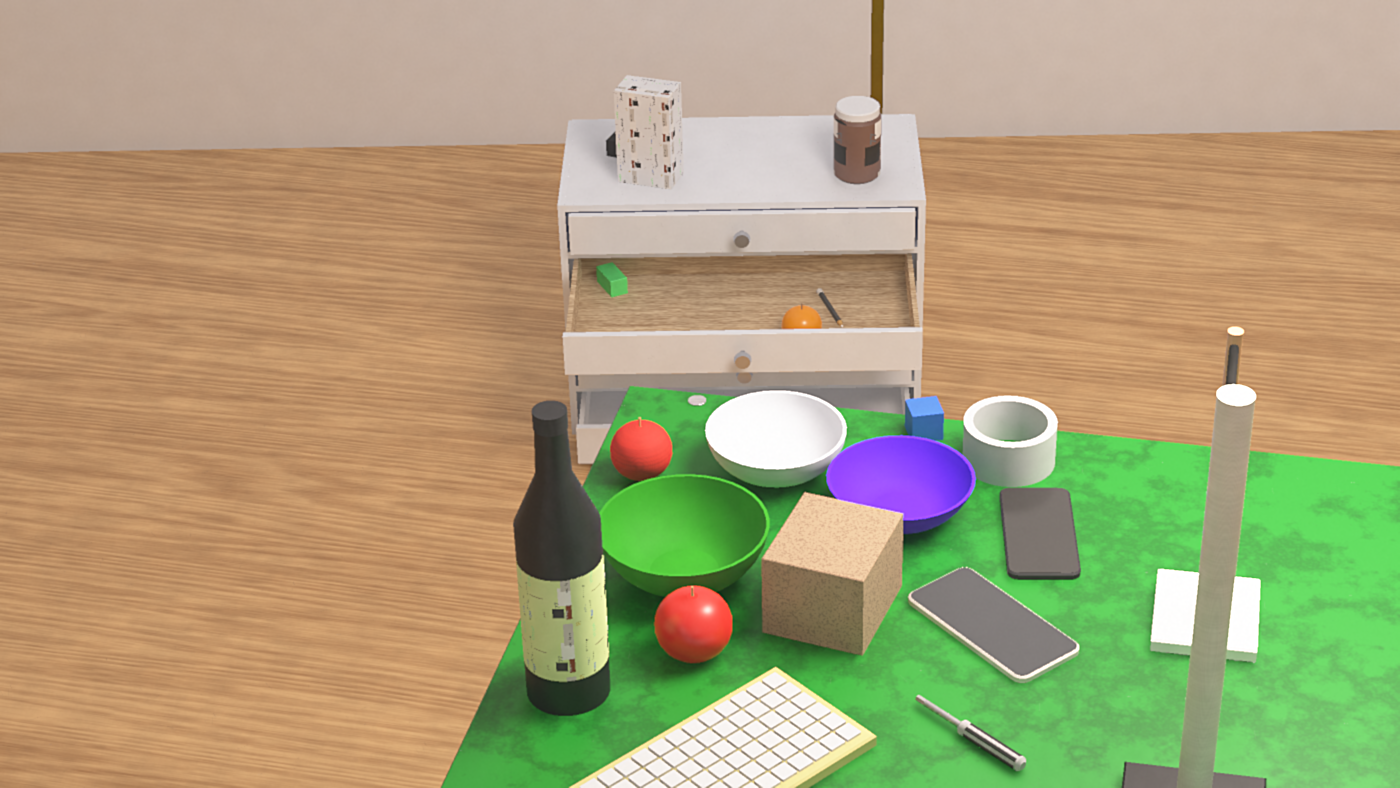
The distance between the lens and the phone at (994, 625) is 232 centimetres.
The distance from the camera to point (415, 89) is 515 centimetres.
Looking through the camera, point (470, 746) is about 221 centimetres away.
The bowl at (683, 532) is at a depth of 245 centimetres.
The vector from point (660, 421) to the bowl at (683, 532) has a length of 22 centimetres.
